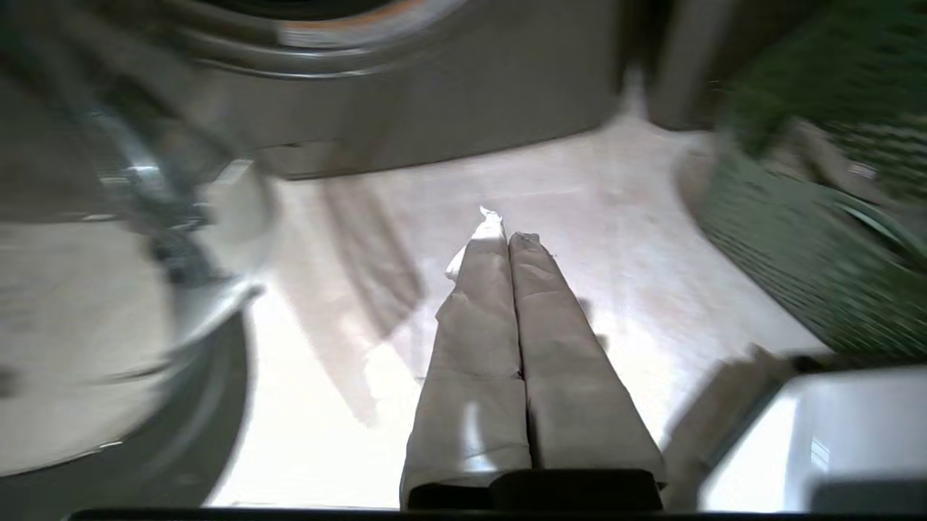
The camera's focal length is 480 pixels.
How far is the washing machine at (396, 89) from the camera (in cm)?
63.4
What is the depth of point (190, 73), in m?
0.547
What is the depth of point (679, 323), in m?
0.726
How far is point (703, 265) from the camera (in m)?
0.736
